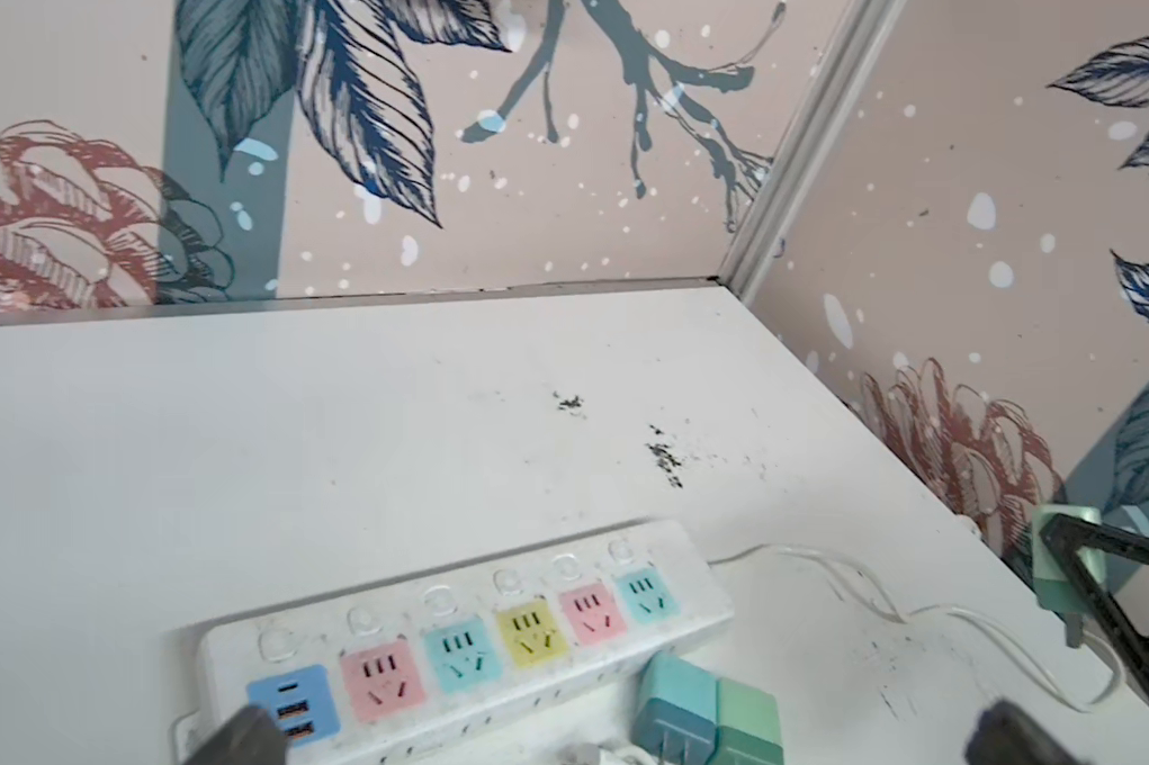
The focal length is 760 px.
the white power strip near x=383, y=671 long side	295 mm
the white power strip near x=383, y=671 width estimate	82 mm
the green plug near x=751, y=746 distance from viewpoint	422 mm
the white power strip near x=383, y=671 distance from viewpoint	371 mm
